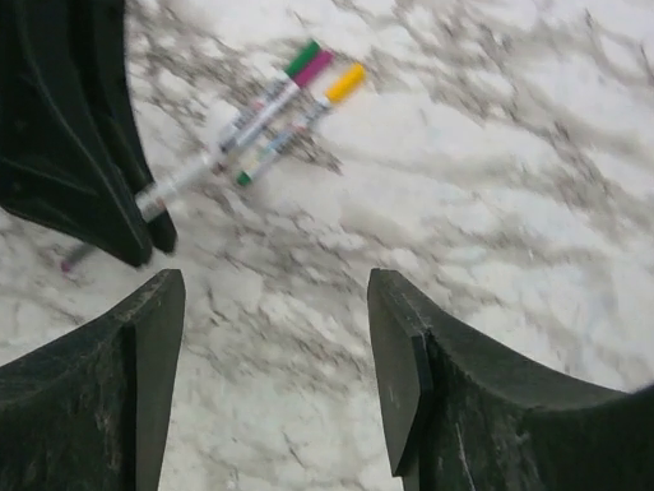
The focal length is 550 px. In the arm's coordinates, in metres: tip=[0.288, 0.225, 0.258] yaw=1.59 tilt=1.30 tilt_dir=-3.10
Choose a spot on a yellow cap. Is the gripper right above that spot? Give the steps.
Yellow cap: at (338, 92)
Spot straight below the gripper: (316, 386)
Gap right in the picture: about 0.022 m
Gap up in the picture: about 0.229 m
Picture right, in the arm's axes = (cos(yaw), sin(yaw)) = (cos(1.59), sin(1.59)) = (-0.019, 1.000)
Picture up, in the arm's axes = (-sin(yaw), cos(yaw)) = (-1.000, -0.019)
Move = gap right * picture right + gap up * picture up = 0.022 * (-0.019, 1.000) + 0.229 * (-1.000, -0.019) = (-0.229, 0.018) m
Goal = tip + move = (0.288, 0.225) + (-0.229, 0.018) = (0.059, 0.243) m
Length of the move = sqrt((-0.229)^2 + 0.018^2) = 0.230 m
Lined up (within 0.02 m)? 0.230 >= 0.02, so no
